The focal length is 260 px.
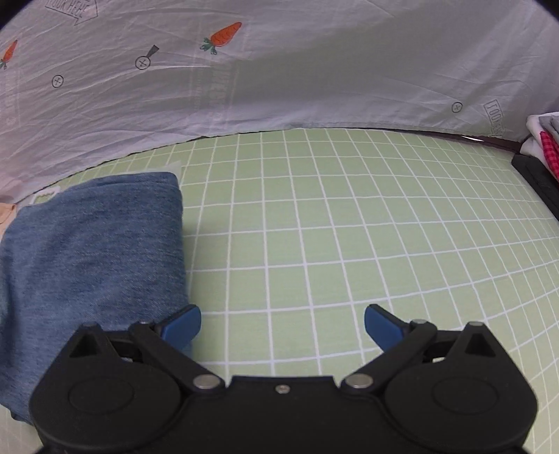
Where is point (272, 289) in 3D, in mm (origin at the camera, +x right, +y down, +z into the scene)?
(-12, 43, 232)

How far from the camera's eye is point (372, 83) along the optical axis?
0.367 meters

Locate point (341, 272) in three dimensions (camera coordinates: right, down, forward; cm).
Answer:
(5.3, 3.0, 24.3)

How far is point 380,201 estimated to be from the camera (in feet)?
1.003

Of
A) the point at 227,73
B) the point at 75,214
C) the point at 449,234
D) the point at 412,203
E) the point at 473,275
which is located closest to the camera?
the point at 75,214

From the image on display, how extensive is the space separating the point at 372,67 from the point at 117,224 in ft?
1.386

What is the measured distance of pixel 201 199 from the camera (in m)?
0.305

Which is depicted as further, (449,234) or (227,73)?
(227,73)

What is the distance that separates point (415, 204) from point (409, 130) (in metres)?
0.229

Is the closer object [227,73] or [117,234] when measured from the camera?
[117,234]

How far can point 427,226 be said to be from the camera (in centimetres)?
28.1

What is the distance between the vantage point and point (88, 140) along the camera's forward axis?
14.16 inches

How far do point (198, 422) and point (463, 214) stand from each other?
1.220ft

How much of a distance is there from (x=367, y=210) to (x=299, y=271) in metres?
0.118

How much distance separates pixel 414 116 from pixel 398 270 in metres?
0.336

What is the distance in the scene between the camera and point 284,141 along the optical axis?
389 millimetres

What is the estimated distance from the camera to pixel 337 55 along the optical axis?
32.7 centimetres

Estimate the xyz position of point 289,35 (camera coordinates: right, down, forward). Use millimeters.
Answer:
(6, -305, 299)

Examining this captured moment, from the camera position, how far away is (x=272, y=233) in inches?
10.70

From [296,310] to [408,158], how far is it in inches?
12.32

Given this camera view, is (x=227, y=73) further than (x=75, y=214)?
Yes

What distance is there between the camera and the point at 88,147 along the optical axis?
1.198 feet

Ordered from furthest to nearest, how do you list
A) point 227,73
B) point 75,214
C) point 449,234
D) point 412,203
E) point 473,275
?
1. point 227,73
2. point 412,203
3. point 449,234
4. point 473,275
5. point 75,214
